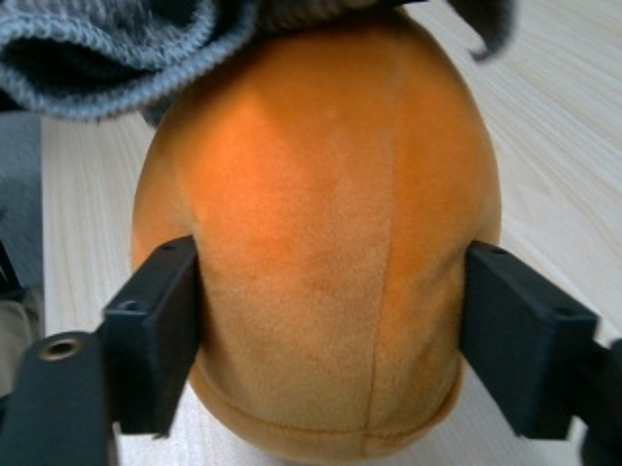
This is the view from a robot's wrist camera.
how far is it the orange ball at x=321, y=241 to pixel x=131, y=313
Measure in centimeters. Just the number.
3.3
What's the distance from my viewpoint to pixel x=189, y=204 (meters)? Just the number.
0.082
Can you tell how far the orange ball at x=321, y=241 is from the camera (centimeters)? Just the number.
7.4
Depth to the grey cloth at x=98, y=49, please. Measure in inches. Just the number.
3.1
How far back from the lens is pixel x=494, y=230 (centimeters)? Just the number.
9.9
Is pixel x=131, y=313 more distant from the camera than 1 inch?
Yes
